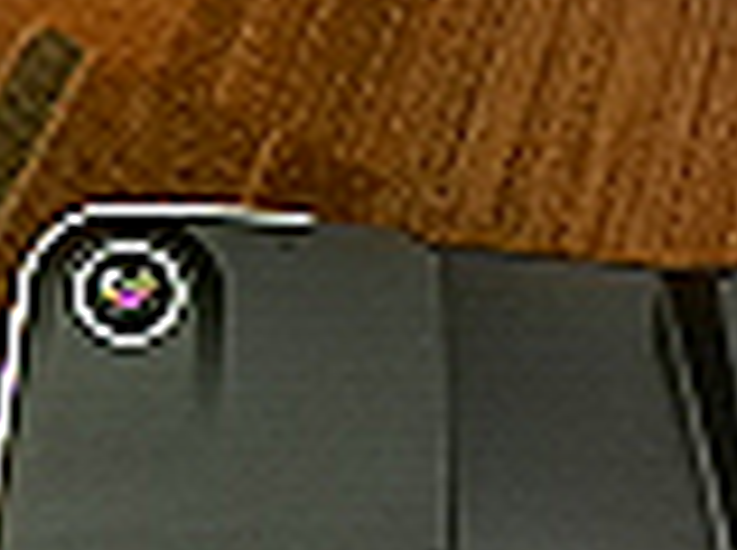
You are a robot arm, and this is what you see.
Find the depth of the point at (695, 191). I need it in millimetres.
887 mm
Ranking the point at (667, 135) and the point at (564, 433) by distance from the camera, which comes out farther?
The point at (667, 135)
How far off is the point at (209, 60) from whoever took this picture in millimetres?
789 mm
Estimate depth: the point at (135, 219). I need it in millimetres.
457 mm
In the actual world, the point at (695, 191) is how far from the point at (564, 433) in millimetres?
494 mm
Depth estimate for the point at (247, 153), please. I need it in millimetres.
780 mm
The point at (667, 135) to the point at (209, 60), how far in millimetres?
479 mm
